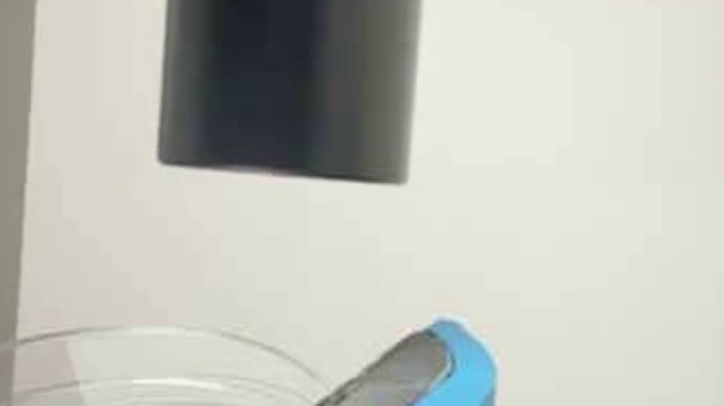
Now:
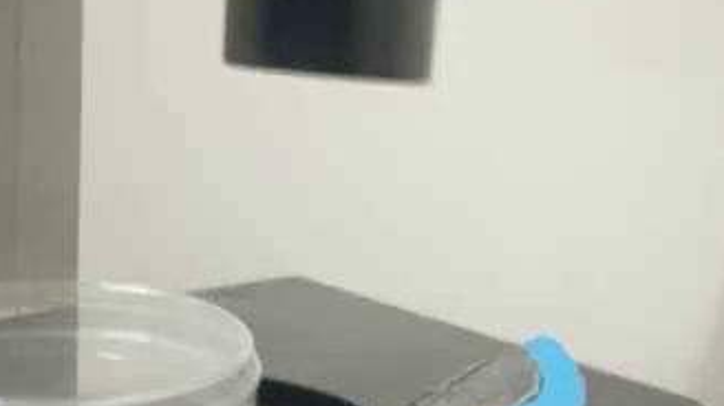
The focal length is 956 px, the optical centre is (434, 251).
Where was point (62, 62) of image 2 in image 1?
[6, 158]
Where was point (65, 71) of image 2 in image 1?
[8, 168]
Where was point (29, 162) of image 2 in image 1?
out of view
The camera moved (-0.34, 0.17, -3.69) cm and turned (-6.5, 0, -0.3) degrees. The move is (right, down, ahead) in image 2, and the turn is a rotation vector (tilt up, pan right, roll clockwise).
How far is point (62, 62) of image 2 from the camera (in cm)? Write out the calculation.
Match in image 1: (6, 158)
Lens distortion: small
Without the rotation = (6, 158) rotated by (6.5, 0, 0.3) degrees = (-1, 45)
Shift in x = -1 - 62 = -63 px
Pixels from centre = -1 - 434 = -435 px
Depth = (focal length * move right - pixels from centre * move ahead) / shift = (956 * (-0.34) - (-435) * (-3.69)) / (-63) = (-325.04 - 1605.15) / (-63) = -1930.19 / (-63) = 30.6 cm
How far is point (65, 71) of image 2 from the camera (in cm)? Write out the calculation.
Match in image 1: (8, 168)
Lens distortion: small
Without the rotation = (8, 168) rotated by (6.5, 0, 0.3) degrees = (2, 55)
Shift in x = 2 - 65 = -63 px
Pixels from centre = 2 - 434 = -432 px
Depth = (focal length * move right - pixels from centre * move ahead) / shift = (956 * (-0.34) - (-432) * (-3.69)) / (-63) = (-325.04 - 1594.08) / (-63) = -1919.12 / (-63) = 30.5 cm
